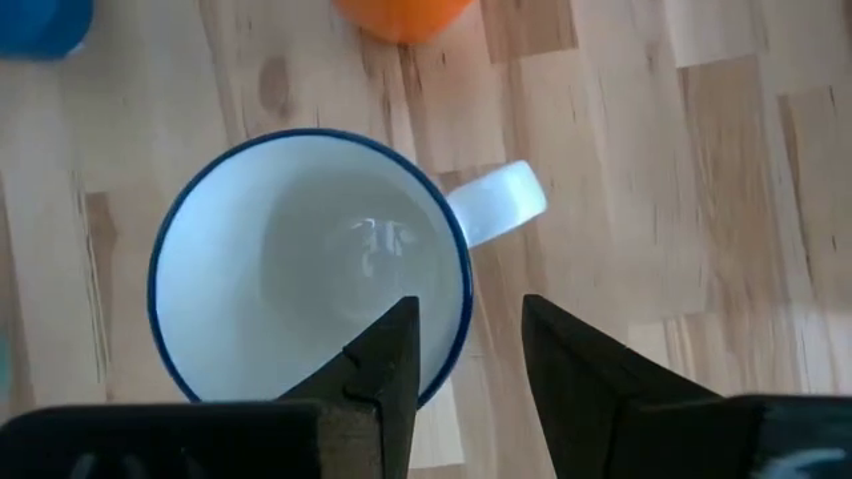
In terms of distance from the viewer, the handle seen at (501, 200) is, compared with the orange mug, closer.
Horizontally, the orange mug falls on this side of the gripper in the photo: left
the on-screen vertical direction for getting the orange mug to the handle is down
